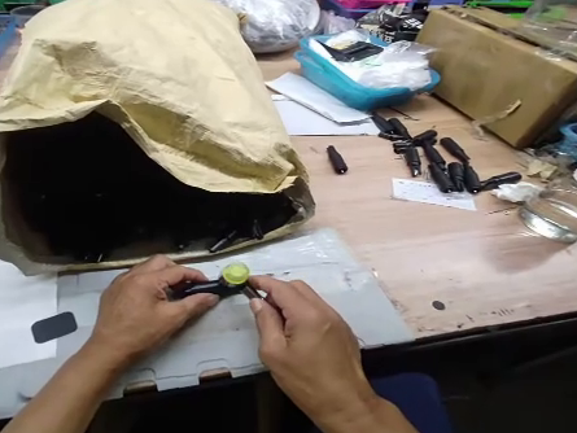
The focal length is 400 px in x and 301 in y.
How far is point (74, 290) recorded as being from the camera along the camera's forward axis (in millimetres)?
432

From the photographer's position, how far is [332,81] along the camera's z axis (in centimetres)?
75.8

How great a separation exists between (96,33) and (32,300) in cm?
37.1

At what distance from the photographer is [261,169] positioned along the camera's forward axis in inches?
18.25

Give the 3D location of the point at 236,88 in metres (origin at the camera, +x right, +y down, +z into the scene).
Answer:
(-0.061, -0.207, 0.469)

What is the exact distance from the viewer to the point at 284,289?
391 millimetres

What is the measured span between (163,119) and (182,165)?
6.9cm

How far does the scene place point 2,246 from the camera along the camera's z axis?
1.218 feet

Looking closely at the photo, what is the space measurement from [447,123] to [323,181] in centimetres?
32.2

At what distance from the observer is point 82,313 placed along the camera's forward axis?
16.45 inches

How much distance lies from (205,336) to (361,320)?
0.528 feet

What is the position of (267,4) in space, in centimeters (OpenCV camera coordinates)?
(-3.6, -61.4, 79.4)

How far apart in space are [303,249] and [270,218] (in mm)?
61

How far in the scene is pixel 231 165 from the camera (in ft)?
1.46

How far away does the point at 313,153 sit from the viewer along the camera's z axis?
0.67 m

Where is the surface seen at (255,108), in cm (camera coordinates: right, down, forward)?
(-3.8, -17.5, 47.9)

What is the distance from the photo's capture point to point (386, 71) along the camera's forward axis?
732 millimetres

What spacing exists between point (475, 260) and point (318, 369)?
1.031 feet
